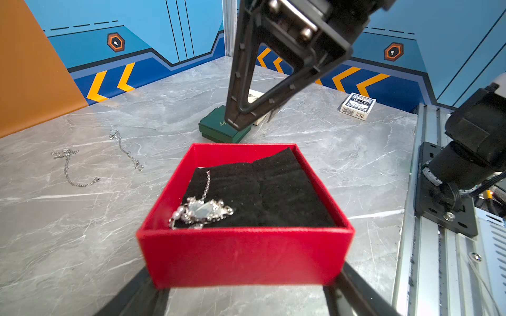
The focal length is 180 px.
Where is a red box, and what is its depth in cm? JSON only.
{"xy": [259, 247], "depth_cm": 6.7}
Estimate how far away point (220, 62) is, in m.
0.719
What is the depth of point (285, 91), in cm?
11.3
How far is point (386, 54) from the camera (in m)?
0.513
